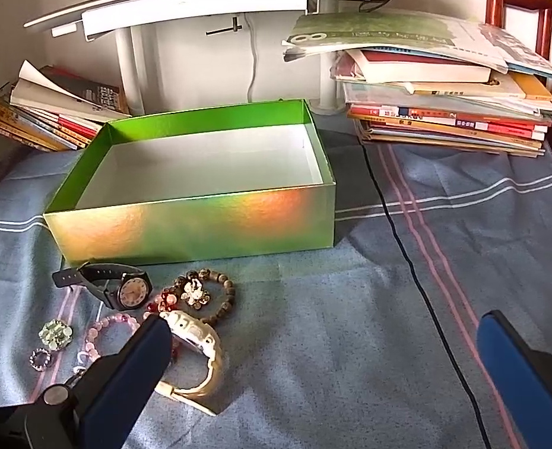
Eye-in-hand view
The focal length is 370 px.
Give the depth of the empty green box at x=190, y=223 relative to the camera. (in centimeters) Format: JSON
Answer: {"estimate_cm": 31.0}
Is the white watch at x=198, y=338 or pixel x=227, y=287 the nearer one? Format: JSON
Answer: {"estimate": "white watch at x=198, y=338"}
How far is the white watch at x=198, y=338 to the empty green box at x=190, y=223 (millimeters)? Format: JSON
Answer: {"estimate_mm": 109}
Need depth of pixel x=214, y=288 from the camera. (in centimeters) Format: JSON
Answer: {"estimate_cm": 31.5}
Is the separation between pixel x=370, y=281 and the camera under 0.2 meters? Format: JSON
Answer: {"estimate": false}
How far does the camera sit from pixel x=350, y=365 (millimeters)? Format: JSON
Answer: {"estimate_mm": 246}
